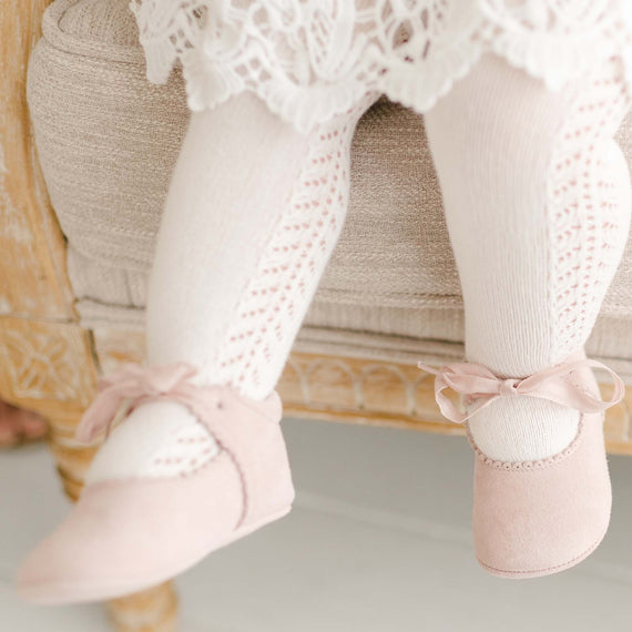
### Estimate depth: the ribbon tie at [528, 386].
20.9 inches

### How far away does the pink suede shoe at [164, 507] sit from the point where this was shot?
19.0 inches

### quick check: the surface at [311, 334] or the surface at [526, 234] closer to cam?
the surface at [526, 234]

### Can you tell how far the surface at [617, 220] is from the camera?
20.4 inches

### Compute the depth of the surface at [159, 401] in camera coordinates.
19.9 inches

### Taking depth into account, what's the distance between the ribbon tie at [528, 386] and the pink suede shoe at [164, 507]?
6.2 inches

